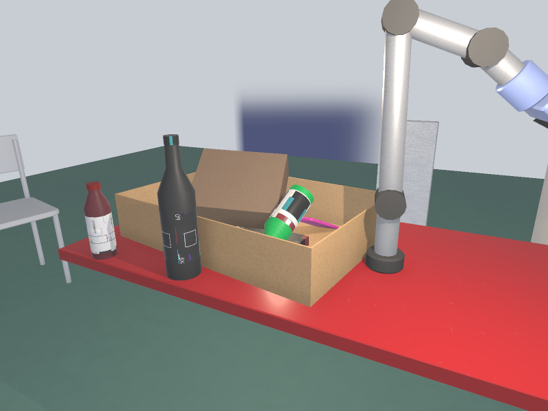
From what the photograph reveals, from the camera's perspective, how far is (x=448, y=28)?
0.670 meters

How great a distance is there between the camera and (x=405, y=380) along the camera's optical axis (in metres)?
1.530

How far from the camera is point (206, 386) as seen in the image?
59.57 inches

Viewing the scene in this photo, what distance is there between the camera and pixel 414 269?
84.6 cm

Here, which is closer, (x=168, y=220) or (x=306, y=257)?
(x=306, y=257)

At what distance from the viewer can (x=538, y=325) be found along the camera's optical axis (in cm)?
65.2

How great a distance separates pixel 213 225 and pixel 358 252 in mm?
330

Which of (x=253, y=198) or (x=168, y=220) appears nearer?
(x=168, y=220)

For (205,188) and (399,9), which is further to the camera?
(205,188)

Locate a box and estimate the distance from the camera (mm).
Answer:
(240,185), 976 mm

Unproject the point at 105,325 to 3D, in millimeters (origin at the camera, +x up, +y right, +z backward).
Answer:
(-594, -835, -1895)

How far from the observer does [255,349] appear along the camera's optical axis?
171.4 centimetres

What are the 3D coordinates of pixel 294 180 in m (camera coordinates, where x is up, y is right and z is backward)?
(0.075, 0.060, -1.144)

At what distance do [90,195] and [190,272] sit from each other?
0.298 meters

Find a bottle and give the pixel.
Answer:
[178,216]

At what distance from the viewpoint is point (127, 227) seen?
3.332 ft

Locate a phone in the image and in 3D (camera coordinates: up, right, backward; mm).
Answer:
[318, 222], at (-44, 110, -955)

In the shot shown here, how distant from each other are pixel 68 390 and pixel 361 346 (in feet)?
4.550

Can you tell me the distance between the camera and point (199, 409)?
1.408 meters

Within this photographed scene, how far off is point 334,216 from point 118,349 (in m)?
1.242
